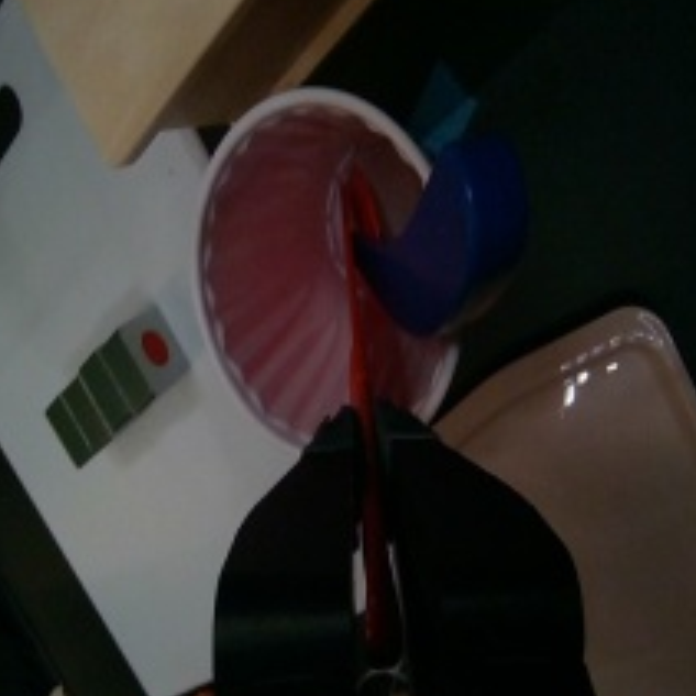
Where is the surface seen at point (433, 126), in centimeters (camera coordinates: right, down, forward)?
(4.4, -8.5, 26.7)

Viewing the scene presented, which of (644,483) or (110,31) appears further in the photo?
(644,483)

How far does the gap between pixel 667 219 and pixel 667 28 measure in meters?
0.062

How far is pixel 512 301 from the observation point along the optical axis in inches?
10.89

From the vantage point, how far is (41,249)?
371mm

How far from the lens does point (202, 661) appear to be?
1.367ft

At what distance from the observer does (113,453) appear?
0.396 meters

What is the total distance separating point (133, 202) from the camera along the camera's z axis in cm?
33.5

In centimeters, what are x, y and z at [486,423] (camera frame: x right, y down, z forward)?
(7.9, 3.3, 29.4)

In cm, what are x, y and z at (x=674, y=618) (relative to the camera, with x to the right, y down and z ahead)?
(18.5, 11.5, 28.7)

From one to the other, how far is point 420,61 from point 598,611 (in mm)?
254

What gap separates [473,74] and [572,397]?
5.33 inches

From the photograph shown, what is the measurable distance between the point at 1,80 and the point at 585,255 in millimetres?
376

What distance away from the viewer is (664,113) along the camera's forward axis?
23.5cm

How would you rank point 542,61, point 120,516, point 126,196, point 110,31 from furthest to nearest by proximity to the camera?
point 120,516, point 126,196, point 542,61, point 110,31

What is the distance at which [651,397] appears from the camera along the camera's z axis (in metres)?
0.263

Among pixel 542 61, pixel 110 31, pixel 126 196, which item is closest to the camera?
pixel 110 31

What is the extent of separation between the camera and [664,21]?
0.227 m

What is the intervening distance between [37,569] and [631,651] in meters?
0.484

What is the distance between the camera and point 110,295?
360 mm

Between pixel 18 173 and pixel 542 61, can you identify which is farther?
pixel 18 173

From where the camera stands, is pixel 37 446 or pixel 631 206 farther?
pixel 37 446

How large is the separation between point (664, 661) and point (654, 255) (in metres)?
0.179
